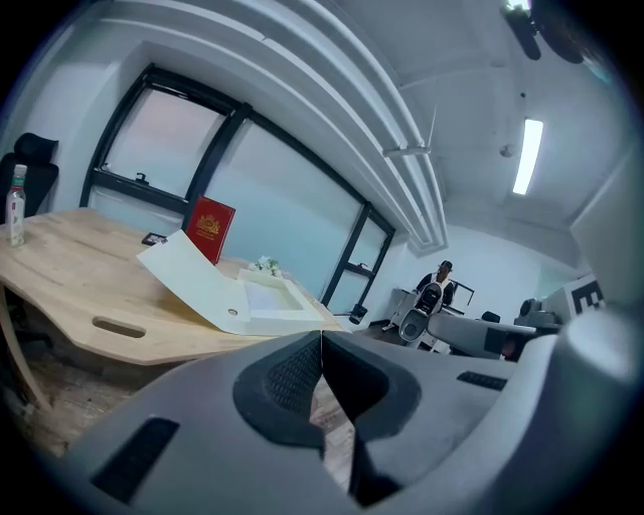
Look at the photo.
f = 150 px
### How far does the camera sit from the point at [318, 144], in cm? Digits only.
112.1

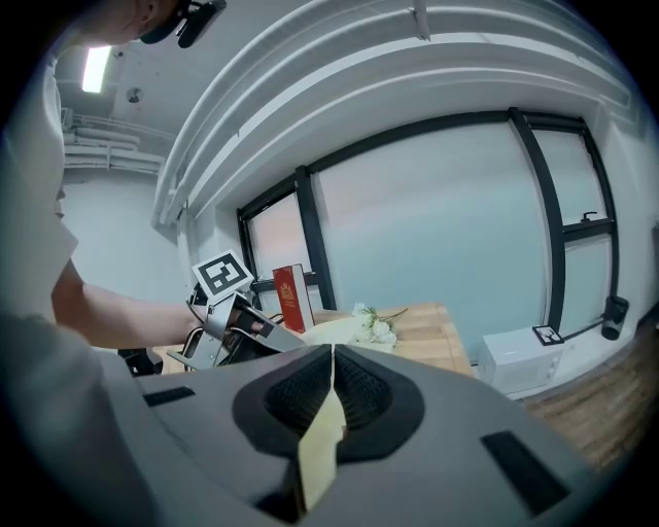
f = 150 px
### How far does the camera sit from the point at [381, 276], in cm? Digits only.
103.3

